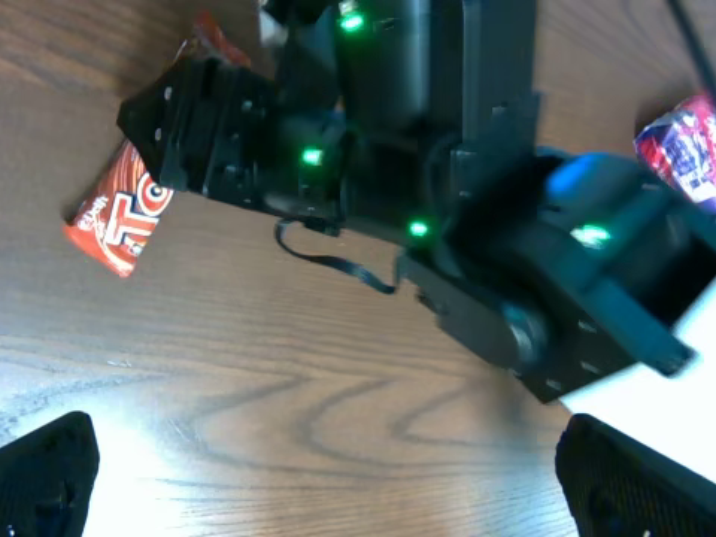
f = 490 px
How far forward is the red snack packet at (124, 221), measured from the fingertips along where the gripper points in centimeters? -> 21.5 cm.
Which way should the end effector shift to line up with the red snack packet at (124, 221), left or right? -> Left.
